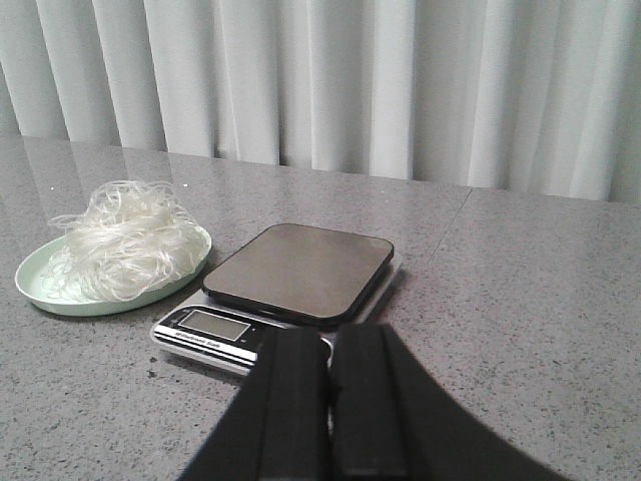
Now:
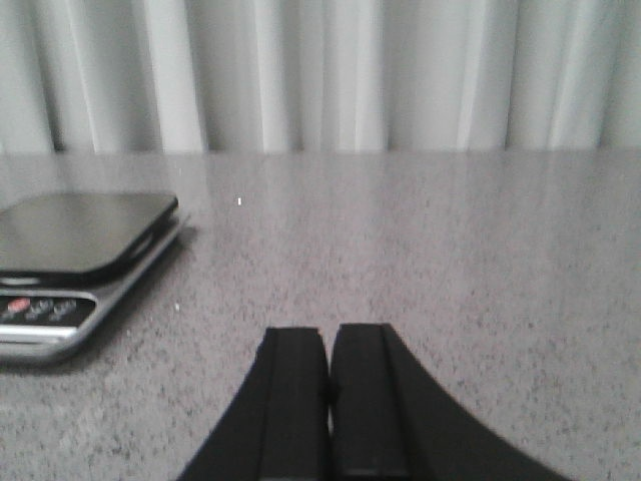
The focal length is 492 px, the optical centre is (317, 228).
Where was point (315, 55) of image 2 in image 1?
[541, 92]
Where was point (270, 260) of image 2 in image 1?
[478, 323]
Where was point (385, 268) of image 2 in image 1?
[602, 359]
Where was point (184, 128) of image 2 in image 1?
[394, 153]
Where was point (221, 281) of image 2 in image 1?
[430, 338]
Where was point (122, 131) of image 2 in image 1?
[338, 150]
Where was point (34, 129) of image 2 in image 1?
[267, 141]
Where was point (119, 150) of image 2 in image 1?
[333, 167]
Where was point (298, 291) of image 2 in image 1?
[507, 367]
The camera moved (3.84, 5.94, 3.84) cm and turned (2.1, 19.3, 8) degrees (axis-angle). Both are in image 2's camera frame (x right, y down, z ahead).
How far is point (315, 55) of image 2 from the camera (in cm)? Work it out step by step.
Same point in image 1: (541, 92)
Lens distortion: small
Corrected for the turn = (541, 92) rotated by (-2.1, -19.3, -8) degrees = (343, 105)
Parallax in y = 105 − 55 = 50 px
Pixels from centre = 105 − 228 = -123 px
Depth = (focal length × move down − pixels from centre × move ahead) ÷ parallax = (492 × 5.94 − (-123) × 3.84) ÷ 50 = (2922.48 − (-472.32)) ÷ 50 = 3394.8 ÷ 50 = 67.9 cm
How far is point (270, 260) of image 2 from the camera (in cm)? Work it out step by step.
Same point in image 1: (478, 323)
Lens distortion: small
Corrected for the turn = (478, 323) rotated by (-2.1, -19.3, -8) degrees = (320, 325)
Parallax in y = 325 − 260 = 65 px
Pixels from centre = 325 − 228 = 97 px
Depth = (focal length × move down − pixels from centre × move ahead) ÷ parallax = (492 × 5.94 − 97 × 3.84) ÷ 65 = (2922.48 − 372.48) ÷ 65 = 2550 ÷ 65 = 39.2 cm
